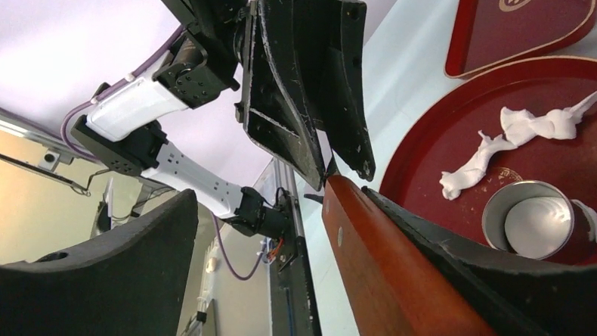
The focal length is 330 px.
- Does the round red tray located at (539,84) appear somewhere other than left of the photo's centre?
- Yes.
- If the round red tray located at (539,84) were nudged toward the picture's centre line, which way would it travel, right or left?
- Left.
